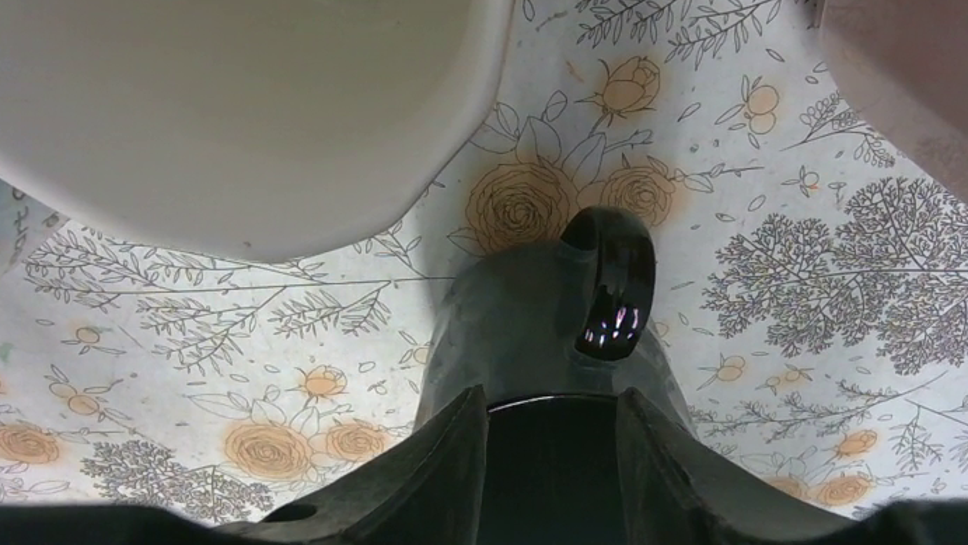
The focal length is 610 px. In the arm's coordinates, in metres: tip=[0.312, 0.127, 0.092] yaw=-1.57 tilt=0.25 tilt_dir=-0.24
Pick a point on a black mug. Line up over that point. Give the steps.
Black mug: pixel (545, 338)
Spot straight below the gripper: (547, 362)
Error right in the picture ~ 0.000 m
Error up in the picture ~ -0.001 m
Picture right, in the arm's axes = (cos(yaw), sin(yaw)) = (cos(-1.57), sin(-1.57)) = (0.001, -1.000)
Picture up, in the arm's axes = (-sin(yaw), cos(yaw)) = (1.000, 0.001)
Move = error right * picture right + error up * picture up = 0.000 * (0.001, -1.000) + (-0.001) * (1.000, 0.001) = (-0.001, 0.000) m
Goal = tip + move = (0.312, 0.127) + (-0.001, 0.000) = (0.311, 0.127) m
Length of the move = sqrt((-0.001)**2 + 0.000**2) = 0.001 m
Lined up before moving (within 0.02 m)? 0.001 < 0.02, so yes
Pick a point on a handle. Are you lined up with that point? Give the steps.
Handle: pixel (603, 230)
Spot straight below the gripper: (547, 362)
Error right in the picture ~ 0.016 m
Error up in the picture ~ 0.031 m
Picture right, in the arm's axes = (cos(yaw), sin(yaw)) = (cos(-1.57), sin(-1.57)) = (0.001, -1.000)
Picture up, in the arm's axes = (-sin(yaw), cos(yaw)) = (1.000, 0.001)
Move = error right * picture right + error up * picture up = 0.016 * (0.001, -1.000) + 0.031 * (1.000, 0.001) = (0.031, -0.016) m
Goal = tip + move = (0.312, 0.127) + (0.031, -0.016) = (0.343, 0.111) m
Length of the move = sqrt(0.031**2 + (-0.016)**2) = 0.035 m
Lined up (within 0.02 m)? 0.035 >= 0.02, so no
